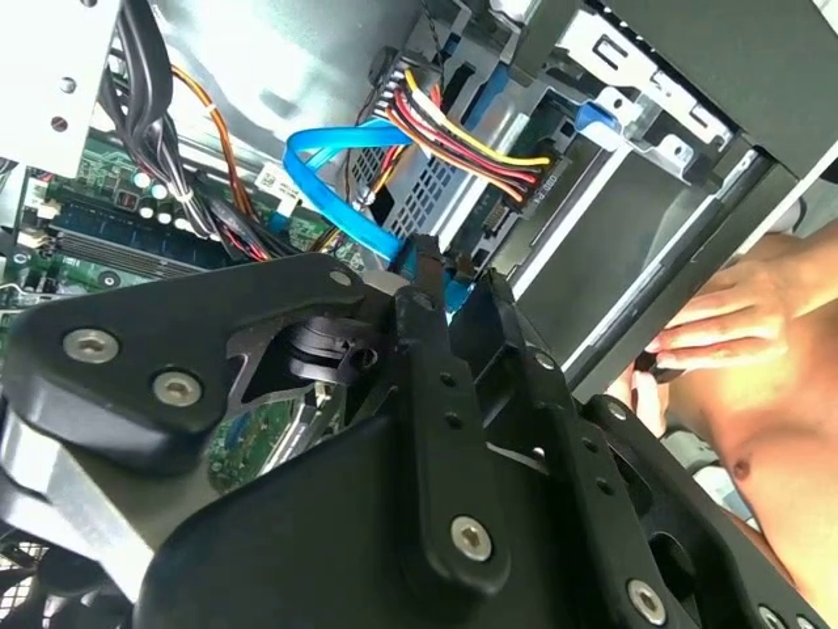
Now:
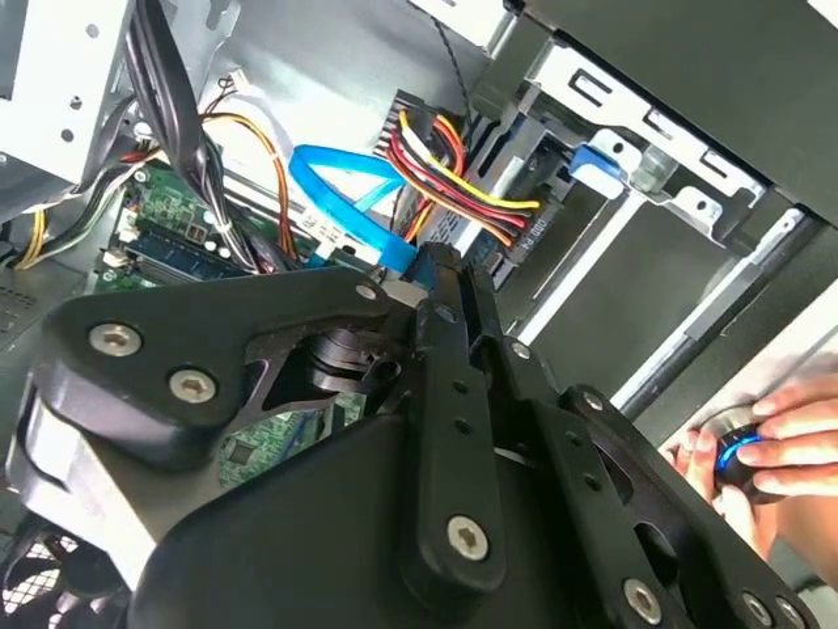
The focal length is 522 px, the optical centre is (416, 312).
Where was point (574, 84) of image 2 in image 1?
[596, 49]
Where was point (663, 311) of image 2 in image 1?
[632, 242]
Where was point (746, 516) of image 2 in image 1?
[656, 395]
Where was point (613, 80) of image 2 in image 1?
[630, 45]
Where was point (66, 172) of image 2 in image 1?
[57, 166]
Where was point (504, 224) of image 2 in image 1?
[514, 180]
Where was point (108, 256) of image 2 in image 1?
[23, 236]
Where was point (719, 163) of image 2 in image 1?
[703, 114]
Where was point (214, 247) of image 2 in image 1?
[151, 213]
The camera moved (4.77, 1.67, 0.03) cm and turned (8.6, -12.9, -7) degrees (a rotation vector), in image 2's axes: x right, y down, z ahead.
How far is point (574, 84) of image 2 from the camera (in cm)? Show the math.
In image 1: (596, 49)
Lens distortion: small
Without the rotation = (596, 49) rotated by (-8.6, 12.9, 7) degrees = (754, 149)
Disparity in x = 754 - 574 = 180 px
Pixels from centre = 754 - 416 = 338 px
Depth = (focal length × move right - pixels from centre × move ahead) / disparity = (522 × 4.77 - 338 × 0.03) / 180 = (2489.94 - 10.14) / 180 = 2479.8 / 180 = 13.8 cm
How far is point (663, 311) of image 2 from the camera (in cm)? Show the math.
In image 1: (632, 242)
Lens distortion: small
Without the rotation = (632, 242) rotated by (-8.6, 12.9, 7) degrees = (788, 355)
Disparity in x = 788 - 663 = 125 px
Pixels from centre = 788 - 416 = 372 px
Depth = (focal length × move right - pixels from centre × move ahead) / disparity = (522 × 4.77 - 372 × 0.03) / 125 = (2489.94 - 11.16) / 125 = 2478.78 / 125 = 19.8 cm
